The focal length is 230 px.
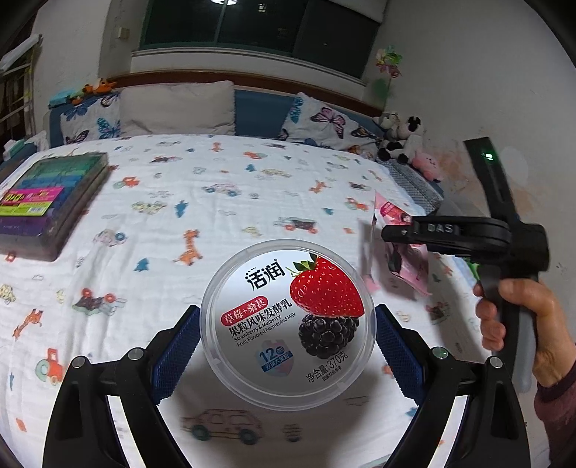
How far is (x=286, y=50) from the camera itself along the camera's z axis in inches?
58.67

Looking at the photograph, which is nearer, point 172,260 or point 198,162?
point 172,260

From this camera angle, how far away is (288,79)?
154.6cm

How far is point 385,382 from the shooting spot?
0.15 metres

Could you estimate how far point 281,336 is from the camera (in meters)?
0.10

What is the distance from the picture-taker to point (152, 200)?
0.26 m

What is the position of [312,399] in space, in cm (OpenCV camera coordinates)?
(1.2, 7.7, 8.5)

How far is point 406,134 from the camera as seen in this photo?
1179mm

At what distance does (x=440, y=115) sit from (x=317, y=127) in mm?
829

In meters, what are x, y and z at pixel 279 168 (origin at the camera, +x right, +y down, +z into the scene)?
(-0.016, -0.120, 0.407)

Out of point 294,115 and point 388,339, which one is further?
point 294,115

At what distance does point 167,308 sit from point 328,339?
0.14 metres

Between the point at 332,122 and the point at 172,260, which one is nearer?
the point at 172,260

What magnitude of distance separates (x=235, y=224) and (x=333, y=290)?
0.18 metres

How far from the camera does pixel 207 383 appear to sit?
0.13m

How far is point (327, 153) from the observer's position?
1.805 feet

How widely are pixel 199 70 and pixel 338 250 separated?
178.9 cm
